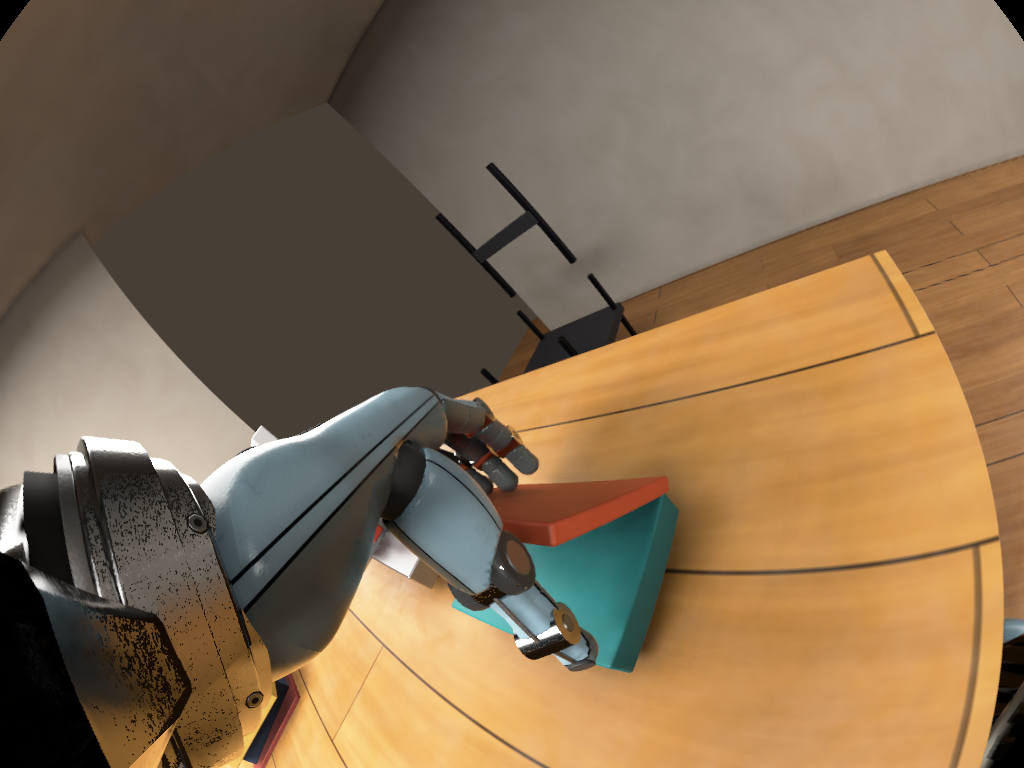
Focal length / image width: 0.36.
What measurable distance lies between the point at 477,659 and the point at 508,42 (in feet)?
8.27

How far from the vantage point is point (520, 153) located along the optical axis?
207.8 centimetres

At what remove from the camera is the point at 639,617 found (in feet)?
0.50

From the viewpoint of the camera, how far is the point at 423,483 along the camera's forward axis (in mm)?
101

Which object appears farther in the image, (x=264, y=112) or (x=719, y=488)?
(x=264, y=112)

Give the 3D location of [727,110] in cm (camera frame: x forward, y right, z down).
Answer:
(136.0, 114.5, -145.4)

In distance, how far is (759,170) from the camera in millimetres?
1520

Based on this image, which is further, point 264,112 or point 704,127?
point 264,112

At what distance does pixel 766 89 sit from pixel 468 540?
230.6 centimetres

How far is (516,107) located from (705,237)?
4.679 feet

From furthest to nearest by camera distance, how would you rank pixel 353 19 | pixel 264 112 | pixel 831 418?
pixel 264 112 → pixel 353 19 → pixel 831 418

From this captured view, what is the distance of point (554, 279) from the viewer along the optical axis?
2.78 meters

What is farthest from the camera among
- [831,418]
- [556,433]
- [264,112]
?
[264,112]

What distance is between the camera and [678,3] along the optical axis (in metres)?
1.01

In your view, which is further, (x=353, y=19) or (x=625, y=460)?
(x=353, y=19)

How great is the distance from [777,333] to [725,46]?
2.05 m

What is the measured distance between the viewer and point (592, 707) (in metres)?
0.15

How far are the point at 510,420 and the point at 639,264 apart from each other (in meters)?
2.28

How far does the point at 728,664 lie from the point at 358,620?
40.9 cm

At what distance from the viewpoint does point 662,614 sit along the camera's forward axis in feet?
0.56

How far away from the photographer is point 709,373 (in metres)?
0.27

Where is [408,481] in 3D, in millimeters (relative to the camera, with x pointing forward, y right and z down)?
(100, -29, 27)

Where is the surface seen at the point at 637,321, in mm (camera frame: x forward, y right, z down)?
(2326, 825, -411)
